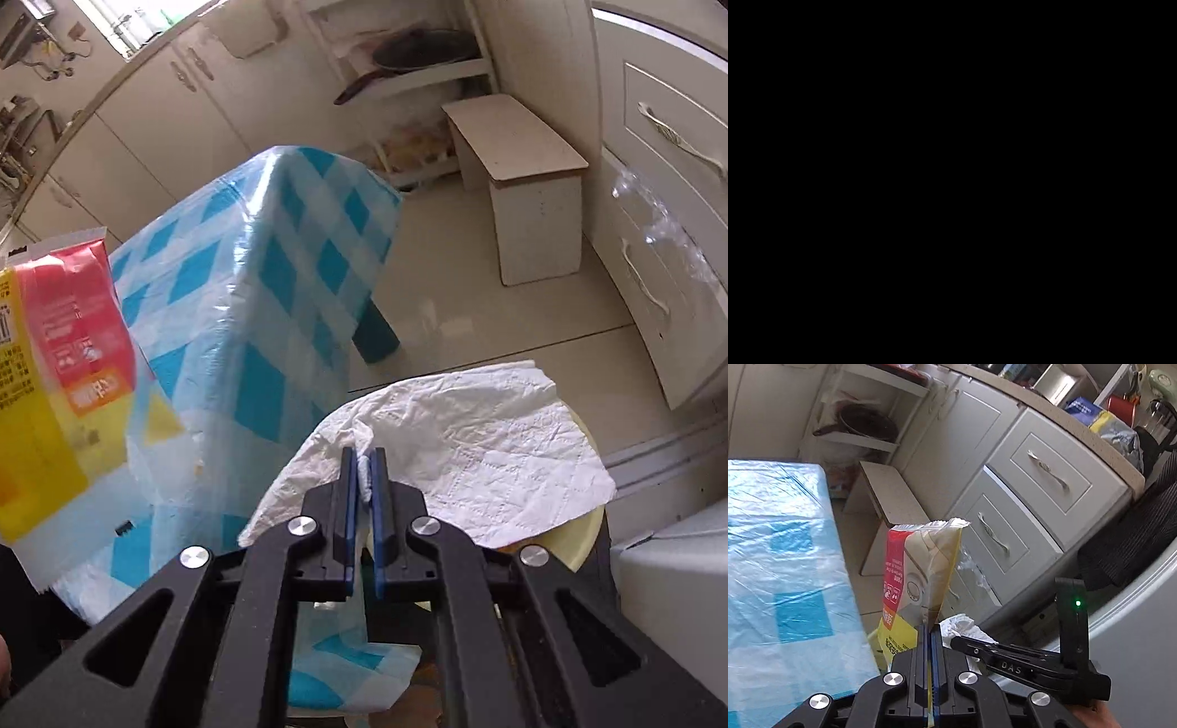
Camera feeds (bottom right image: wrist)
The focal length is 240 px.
Calculate the distance from the spot at (877,719) to the towel seen at (964,626). Use a full sentence. -> A straight line from the spot at (877,719) to the towel seen at (964,626) would be 26.3 cm long.
Less than 100 cm between the lens and the spot at (874,495)? (Y/N) -> Y
Would you say the towel seen at (964,626) sits under 16 cm away from the camera? (Y/N) -> N
distance from camera to the spot at (1069,665)? Use a full sentence. -> Seen from the camera, the spot at (1069,665) lies at a depth of 16.3 cm.
Tell me the distance between the spot at (874,495) and the spot at (1092,670). Use a full sentence. -> distance from the spot at (874,495) to the spot at (1092,670) is roughly 72.7 cm
